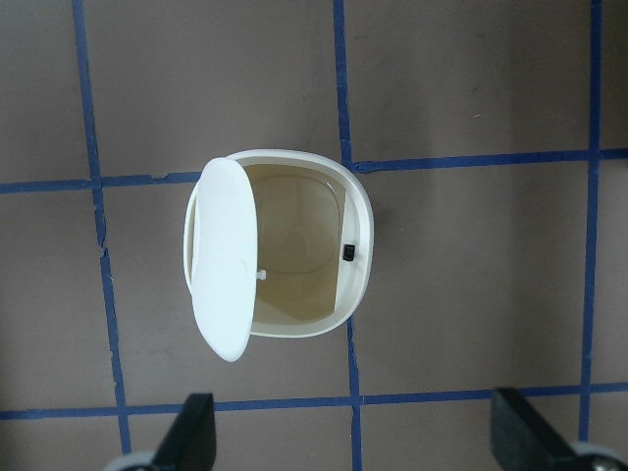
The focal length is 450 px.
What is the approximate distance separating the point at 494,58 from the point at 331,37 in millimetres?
152

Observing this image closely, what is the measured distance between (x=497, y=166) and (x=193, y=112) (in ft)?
0.962

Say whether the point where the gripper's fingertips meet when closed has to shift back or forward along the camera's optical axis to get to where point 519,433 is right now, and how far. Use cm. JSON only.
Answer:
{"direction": "back", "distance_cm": 3.5}

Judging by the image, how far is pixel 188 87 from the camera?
425 millimetres

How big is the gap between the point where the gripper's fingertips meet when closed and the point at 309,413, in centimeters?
33.9

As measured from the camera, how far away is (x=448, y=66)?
42.1 centimetres

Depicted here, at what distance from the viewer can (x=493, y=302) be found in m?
0.454

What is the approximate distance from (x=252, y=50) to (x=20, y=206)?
27.2 cm

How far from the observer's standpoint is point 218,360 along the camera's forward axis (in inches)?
18.29

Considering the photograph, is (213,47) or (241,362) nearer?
(213,47)

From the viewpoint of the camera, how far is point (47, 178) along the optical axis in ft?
1.429

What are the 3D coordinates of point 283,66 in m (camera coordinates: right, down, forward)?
(-0.034, -0.155, 0.422)

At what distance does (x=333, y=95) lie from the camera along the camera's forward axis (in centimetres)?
42.5

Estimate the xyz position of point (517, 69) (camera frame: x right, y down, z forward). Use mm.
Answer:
(184, -152, 421)

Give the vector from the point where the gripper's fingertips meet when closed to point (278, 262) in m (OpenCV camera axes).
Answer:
(-0.049, -0.033, 0.254)

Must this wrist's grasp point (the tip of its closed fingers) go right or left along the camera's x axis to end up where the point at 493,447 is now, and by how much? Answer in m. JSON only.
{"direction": "right", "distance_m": 0.045}

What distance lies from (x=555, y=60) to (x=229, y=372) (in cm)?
43.9

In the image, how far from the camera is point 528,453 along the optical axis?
0.120 meters

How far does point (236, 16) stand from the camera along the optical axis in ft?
1.363

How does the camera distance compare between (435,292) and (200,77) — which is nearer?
(200,77)

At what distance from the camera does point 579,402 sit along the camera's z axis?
469mm

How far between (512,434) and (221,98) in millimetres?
379

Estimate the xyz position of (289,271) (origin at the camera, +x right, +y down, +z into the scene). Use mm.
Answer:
(-27, 35, 413)

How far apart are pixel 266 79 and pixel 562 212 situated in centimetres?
31.2
